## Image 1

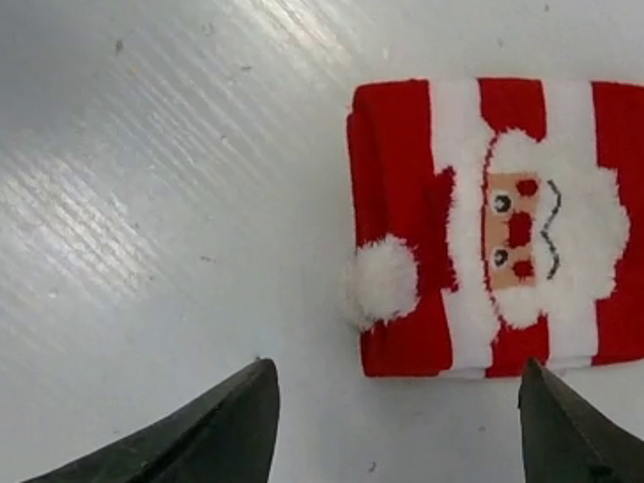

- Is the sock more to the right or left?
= right
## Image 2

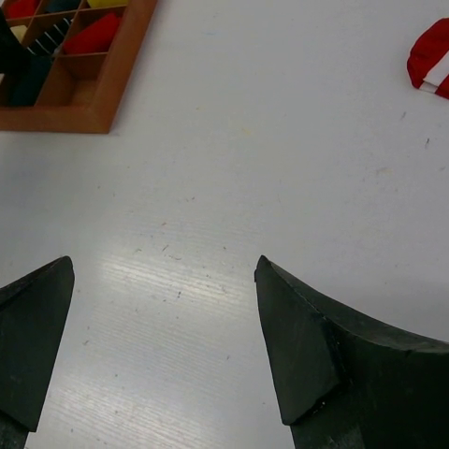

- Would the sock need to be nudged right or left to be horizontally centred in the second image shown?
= right
